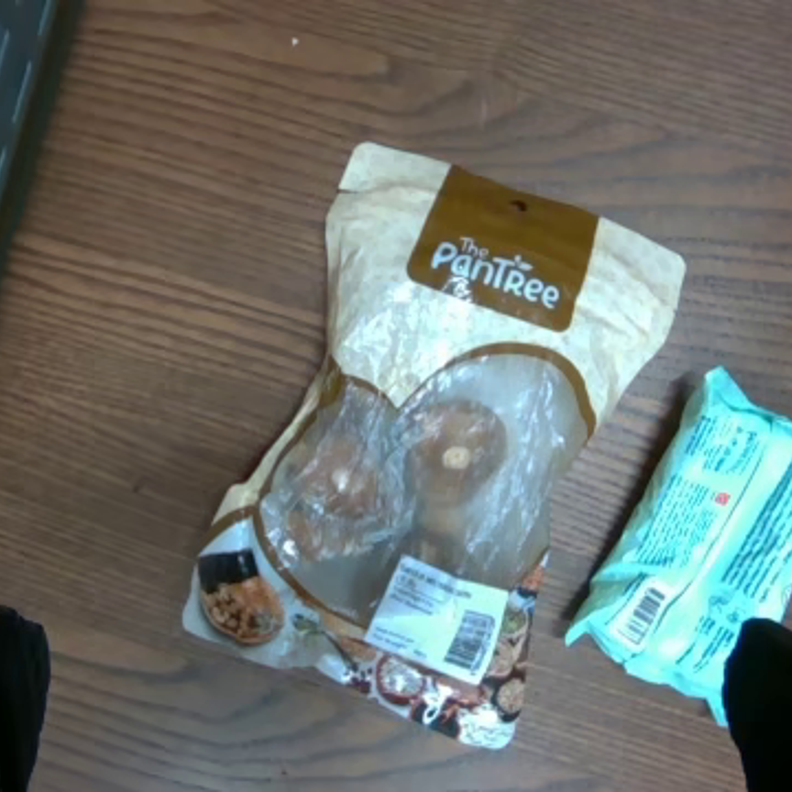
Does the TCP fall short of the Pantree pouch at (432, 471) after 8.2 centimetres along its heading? yes
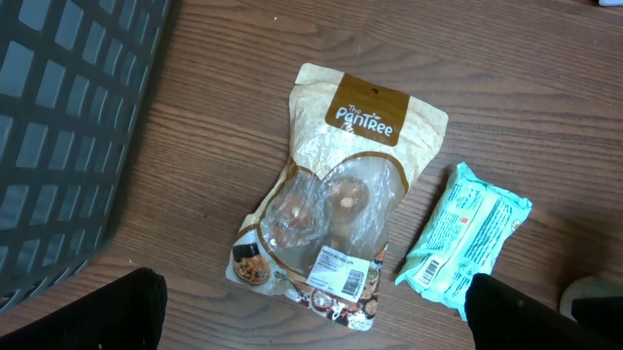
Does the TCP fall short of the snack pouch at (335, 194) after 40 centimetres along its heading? no
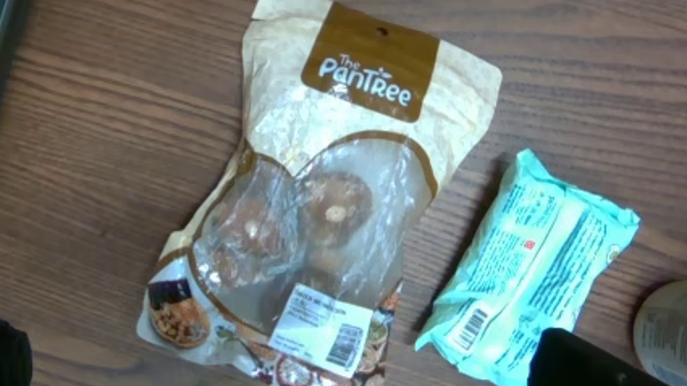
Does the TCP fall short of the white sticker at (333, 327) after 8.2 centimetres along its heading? yes
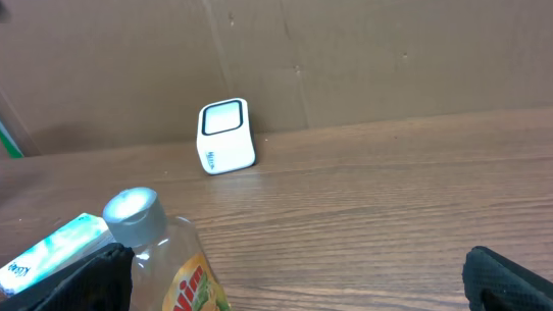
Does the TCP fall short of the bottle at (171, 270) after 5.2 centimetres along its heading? yes
